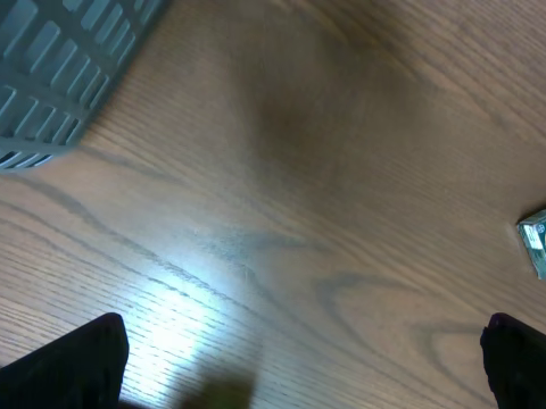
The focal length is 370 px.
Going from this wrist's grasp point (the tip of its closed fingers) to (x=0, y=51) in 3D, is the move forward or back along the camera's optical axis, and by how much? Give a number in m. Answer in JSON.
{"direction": "forward", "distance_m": 0.070}

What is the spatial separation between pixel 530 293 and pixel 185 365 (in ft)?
1.12

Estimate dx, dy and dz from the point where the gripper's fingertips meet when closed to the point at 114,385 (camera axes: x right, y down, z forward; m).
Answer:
(-0.047, 0.012, 0.001)

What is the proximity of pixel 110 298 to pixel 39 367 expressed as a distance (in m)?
0.27

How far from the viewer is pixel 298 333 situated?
33.8 cm

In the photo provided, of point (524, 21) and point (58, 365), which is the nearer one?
point (58, 365)

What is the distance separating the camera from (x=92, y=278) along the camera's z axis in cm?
32.5

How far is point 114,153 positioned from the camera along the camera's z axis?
12.75 inches

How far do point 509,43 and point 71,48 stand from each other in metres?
0.38

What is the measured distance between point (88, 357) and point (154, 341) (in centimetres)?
26.5

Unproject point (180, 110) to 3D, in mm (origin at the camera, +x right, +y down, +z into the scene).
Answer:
(-79, -81, 327)

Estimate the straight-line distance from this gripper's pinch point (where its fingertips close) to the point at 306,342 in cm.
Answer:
26.2

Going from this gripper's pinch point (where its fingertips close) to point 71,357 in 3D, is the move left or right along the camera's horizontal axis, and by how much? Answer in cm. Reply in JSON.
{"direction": "left", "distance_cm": 4.9}

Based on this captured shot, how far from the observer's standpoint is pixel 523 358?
72 millimetres

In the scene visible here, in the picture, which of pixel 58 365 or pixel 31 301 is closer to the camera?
pixel 58 365

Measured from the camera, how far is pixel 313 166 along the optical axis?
336mm

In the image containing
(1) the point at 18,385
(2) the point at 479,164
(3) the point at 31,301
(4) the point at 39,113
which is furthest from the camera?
(2) the point at 479,164

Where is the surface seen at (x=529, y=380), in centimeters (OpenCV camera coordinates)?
(5.1, 3.5, 6.9)

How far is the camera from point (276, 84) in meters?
0.33

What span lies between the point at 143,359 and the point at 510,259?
0.36 meters

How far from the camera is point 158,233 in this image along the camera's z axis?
32.8 centimetres

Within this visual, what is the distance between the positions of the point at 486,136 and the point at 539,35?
0.394ft

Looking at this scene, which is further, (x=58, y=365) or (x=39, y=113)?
(x=39, y=113)

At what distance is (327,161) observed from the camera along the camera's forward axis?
33.7cm

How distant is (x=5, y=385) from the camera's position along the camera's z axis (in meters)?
0.07

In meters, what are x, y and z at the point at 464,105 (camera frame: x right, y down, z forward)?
(0.187, -0.097, 0.345)

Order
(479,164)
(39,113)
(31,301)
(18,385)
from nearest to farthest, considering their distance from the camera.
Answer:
(18,385) → (39,113) → (31,301) → (479,164)
